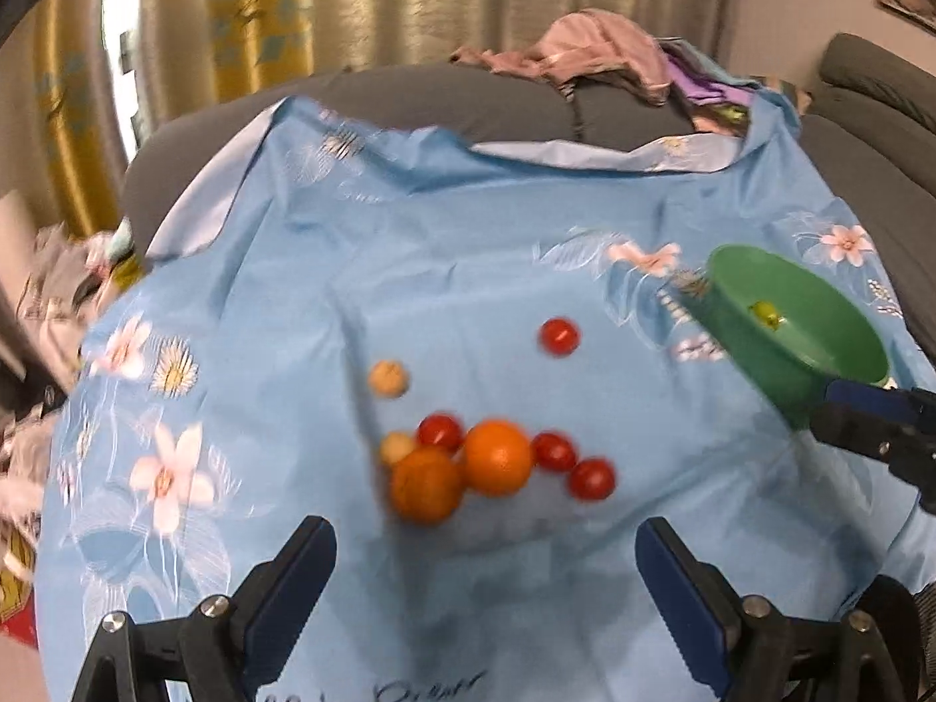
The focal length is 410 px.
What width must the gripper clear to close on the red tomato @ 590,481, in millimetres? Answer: Something like 28 mm.
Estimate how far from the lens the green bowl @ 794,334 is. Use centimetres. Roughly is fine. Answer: That's 35 cm.
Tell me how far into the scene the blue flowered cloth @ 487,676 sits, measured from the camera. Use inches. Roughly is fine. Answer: Around 6 in.
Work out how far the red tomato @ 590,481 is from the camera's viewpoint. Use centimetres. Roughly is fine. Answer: Looks like 23 cm.
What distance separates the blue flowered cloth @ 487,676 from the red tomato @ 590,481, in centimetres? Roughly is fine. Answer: I'd say 12 cm.
